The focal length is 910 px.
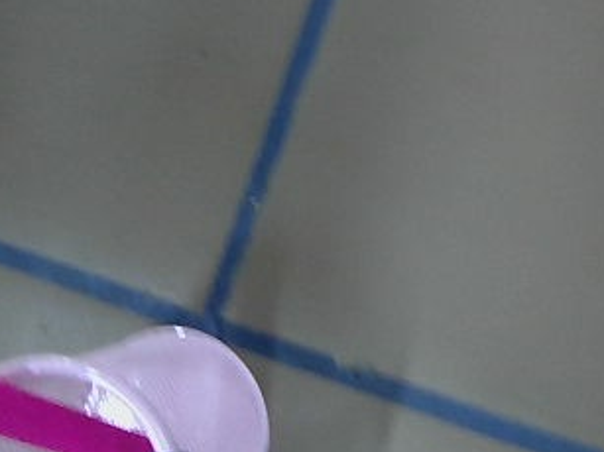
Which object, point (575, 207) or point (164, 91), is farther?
point (164, 91)

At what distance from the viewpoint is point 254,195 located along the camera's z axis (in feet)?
1.25

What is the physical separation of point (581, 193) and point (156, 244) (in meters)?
0.18

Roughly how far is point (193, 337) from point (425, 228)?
0.340 feet

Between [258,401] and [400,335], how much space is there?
0.208 ft

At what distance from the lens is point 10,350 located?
41.3 centimetres

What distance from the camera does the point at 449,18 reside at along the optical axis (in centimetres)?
35.9

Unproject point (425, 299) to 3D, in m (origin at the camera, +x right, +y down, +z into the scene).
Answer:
(0.050, 0.029, 0.365)

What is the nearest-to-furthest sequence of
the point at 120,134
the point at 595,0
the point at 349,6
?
1. the point at 595,0
2. the point at 349,6
3. the point at 120,134

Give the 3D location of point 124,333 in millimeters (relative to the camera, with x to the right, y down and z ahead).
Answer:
(-73, 44, 399)

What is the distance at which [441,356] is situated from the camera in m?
0.36

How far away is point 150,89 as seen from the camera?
1.292ft

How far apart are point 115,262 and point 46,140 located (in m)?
0.06

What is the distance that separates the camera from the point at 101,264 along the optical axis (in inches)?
15.79

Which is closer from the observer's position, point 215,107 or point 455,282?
point 455,282

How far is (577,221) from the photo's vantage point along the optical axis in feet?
1.14

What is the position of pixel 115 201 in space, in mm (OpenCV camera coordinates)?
(-79, -11, 399)

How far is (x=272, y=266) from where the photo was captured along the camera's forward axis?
38.1 centimetres

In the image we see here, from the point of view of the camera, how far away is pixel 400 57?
0.36m

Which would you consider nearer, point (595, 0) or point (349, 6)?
point (595, 0)

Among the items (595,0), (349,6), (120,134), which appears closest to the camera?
(595,0)

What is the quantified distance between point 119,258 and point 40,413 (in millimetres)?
109
